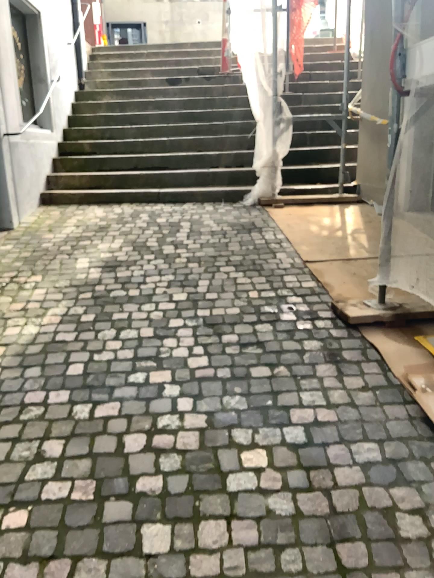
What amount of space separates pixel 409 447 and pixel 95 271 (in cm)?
231

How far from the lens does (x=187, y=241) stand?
12.6 ft

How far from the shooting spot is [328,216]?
4281 mm

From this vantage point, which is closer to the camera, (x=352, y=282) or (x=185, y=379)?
(x=185, y=379)

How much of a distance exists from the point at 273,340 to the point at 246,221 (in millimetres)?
2004

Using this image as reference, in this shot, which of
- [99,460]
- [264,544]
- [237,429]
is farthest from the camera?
[237,429]

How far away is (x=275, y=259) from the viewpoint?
3.44 metres

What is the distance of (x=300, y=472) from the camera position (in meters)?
1.66

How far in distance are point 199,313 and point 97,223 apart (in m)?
2.01

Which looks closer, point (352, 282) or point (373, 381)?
point (373, 381)

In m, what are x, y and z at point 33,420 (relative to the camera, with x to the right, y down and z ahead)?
(-0.73, 0.55, 1.95)

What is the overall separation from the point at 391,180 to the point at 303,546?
1676 millimetres

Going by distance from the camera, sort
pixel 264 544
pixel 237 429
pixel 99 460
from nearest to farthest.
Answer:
pixel 264 544 → pixel 99 460 → pixel 237 429

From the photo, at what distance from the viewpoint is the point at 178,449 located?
1.77 meters

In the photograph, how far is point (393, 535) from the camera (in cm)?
143

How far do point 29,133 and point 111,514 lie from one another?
4053mm

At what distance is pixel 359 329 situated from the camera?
8.30 ft

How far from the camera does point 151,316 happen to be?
272 cm

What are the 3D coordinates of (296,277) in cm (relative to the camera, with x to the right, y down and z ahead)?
(52, -3, 315)

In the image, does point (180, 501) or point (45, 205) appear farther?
point (45, 205)

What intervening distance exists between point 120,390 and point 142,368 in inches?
7.4

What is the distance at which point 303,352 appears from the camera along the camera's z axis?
2346mm

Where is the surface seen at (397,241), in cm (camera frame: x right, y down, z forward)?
(88, -20, 237)
